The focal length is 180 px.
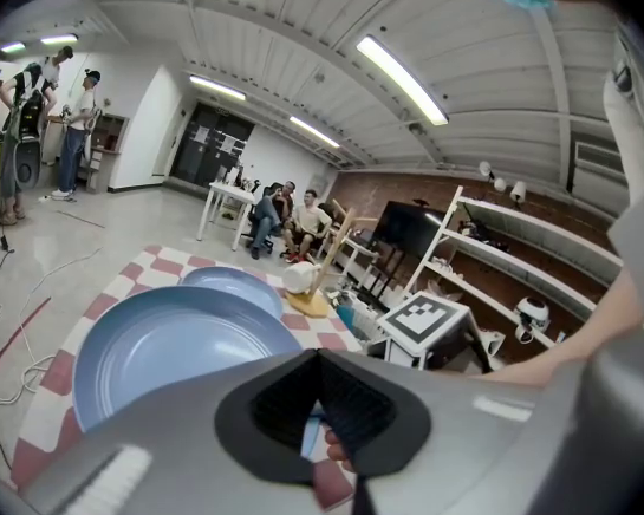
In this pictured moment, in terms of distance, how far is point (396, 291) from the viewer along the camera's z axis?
9.076 ft

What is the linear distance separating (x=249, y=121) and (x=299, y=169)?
6.843 ft

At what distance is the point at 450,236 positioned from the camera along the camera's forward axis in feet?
5.913

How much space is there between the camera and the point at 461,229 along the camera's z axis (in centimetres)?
172.9

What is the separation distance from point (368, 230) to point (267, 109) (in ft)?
12.251

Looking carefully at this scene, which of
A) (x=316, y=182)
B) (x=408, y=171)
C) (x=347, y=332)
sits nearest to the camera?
(x=347, y=332)

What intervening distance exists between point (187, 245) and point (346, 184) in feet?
14.914

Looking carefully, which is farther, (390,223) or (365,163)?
(365,163)

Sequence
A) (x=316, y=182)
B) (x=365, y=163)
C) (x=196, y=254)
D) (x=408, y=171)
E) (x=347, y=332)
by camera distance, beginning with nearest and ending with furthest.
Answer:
(x=347, y=332)
(x=196, y=254)
(x=408, y=171)
(x=365, y=163)
(x=316, y=182)

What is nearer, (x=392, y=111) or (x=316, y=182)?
(x=392, y=111)

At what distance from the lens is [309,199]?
2724 millimetres

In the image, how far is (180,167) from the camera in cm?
393.9

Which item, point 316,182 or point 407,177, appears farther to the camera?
point 316,182

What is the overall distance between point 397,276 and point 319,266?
103.71 inches

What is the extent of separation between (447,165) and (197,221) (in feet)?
14.257

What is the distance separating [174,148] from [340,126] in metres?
4.348

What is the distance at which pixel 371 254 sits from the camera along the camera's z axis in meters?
3.087

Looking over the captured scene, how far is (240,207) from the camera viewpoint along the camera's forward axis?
385.8 centimetres

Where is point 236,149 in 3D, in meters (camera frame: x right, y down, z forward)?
(-2.437, -3.193, 4.454)

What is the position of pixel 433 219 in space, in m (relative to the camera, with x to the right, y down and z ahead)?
(1.549, -0.545, 2.262)

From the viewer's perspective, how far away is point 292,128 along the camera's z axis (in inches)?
156.55

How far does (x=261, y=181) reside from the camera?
496.4 cm

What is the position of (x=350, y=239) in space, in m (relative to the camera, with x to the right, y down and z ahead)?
(0.567, -0.368, 3.530)
